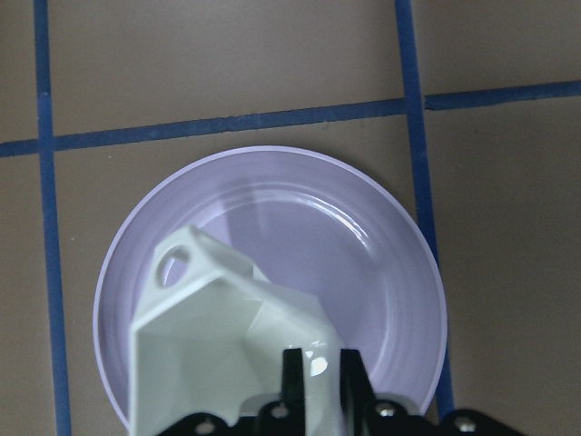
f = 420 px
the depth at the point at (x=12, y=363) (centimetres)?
Somewhere near 26.9 centimetres.
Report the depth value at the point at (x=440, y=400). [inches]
Approximately 9.8 inches.
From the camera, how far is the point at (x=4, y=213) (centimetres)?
Its depth is about 27.3 centimetres.
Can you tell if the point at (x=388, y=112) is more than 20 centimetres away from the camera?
Yep
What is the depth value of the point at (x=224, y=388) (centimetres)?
Approximately 19.6 centimetres.
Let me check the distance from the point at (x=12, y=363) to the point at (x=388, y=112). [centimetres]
They're about 28.8 centimetres apart.
